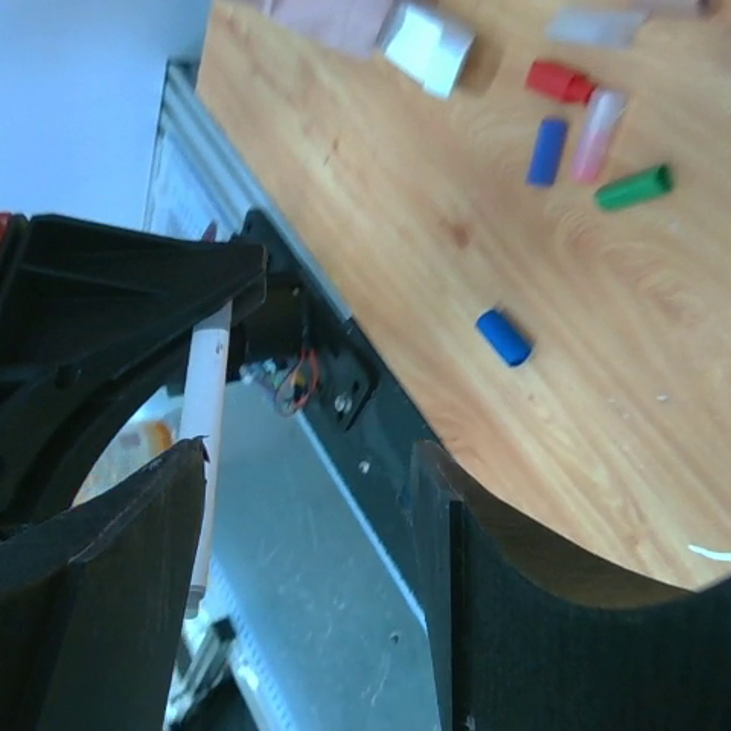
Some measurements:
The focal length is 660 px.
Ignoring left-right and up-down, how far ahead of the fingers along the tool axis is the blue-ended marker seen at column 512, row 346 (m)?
0.150 m.
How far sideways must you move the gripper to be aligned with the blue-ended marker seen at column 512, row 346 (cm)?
10.1 cm to the right.
